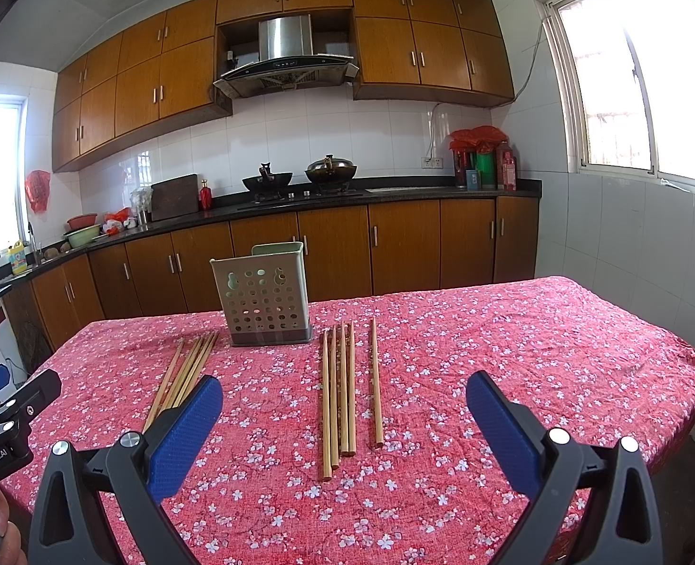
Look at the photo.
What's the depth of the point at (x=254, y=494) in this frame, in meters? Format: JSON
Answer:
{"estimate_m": 0.191}
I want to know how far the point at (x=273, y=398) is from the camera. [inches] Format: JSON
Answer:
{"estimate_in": 12.3}
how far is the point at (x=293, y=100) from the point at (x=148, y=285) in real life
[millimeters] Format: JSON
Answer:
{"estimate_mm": 1588}
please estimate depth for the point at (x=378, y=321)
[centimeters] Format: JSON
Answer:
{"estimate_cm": 48.5}
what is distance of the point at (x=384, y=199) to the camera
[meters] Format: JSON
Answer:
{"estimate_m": 1.523}
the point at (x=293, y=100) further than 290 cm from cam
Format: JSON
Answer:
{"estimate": false}
